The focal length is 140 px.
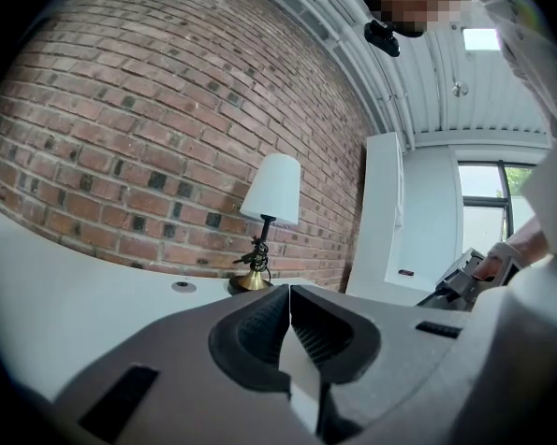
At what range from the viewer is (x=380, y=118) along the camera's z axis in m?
1.19

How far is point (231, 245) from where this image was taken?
433mm

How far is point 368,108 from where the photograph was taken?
117.4 centimetres

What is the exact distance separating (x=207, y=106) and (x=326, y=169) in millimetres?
612

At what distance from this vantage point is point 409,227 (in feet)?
4.57

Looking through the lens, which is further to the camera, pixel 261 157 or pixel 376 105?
pixel 376 105

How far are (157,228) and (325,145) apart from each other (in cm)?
81.3

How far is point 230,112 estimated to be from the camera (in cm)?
37.4

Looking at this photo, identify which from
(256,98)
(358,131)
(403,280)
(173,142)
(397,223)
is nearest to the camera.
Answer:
(173,142)

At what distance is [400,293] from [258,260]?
866 mm

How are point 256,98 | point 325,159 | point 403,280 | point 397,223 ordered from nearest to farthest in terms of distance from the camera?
point 256,98
point 325,159
point 403,280
point 397,223

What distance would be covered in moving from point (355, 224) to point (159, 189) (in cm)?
115.3

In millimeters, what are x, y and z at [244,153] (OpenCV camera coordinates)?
(-111, -223, 426)

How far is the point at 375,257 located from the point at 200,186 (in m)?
1.00

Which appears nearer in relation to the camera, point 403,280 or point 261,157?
point 261,157

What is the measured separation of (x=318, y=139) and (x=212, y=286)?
30.56 inches

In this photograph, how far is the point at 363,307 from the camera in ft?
0.21

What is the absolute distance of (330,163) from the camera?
0.74 m

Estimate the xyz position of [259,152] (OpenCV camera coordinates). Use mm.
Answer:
(-67, -243, 460)

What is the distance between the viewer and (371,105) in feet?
3.68

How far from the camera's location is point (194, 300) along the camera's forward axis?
0.817 feet

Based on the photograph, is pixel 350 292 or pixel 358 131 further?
pixel 358 131

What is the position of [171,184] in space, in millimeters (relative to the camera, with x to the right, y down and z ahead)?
(-276, -96, 312)
